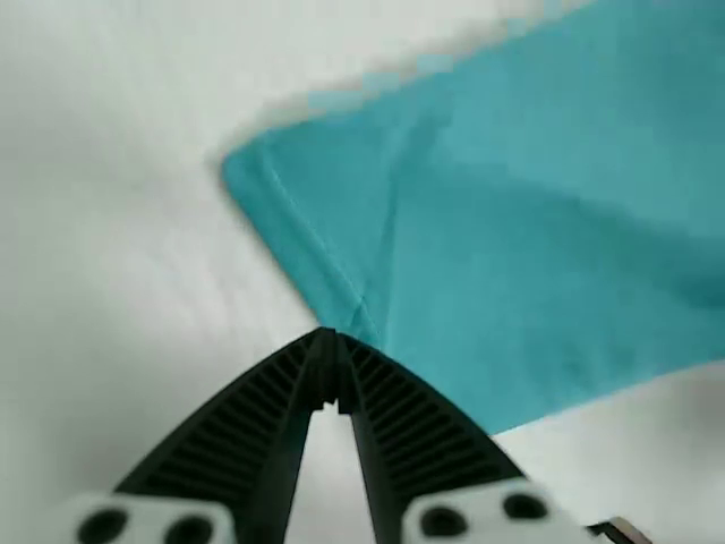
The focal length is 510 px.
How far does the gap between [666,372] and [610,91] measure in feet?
0.383

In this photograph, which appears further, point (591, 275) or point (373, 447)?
point (591, 275)

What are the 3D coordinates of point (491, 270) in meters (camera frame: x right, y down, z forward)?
(0.050, -0.001, 0.195)

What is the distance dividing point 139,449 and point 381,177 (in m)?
0.159

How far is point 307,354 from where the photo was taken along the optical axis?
11.9cm

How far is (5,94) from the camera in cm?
15.8

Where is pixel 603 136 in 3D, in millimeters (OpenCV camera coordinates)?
(86, -48, 182)

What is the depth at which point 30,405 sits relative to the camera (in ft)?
0.700

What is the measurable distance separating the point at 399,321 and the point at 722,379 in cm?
13.9

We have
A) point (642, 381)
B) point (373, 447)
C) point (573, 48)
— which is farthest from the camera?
point (642, 381)

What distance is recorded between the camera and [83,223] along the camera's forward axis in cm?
17.8

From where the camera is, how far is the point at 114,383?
20.9 cm

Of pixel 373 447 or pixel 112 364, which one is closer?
pixel 373 447

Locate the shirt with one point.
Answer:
(544, 227)

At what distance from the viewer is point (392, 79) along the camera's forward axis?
0.530ft

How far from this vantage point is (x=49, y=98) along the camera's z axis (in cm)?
15.9

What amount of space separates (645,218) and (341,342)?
0.135 metres

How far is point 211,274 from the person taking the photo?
18.7 centimetres
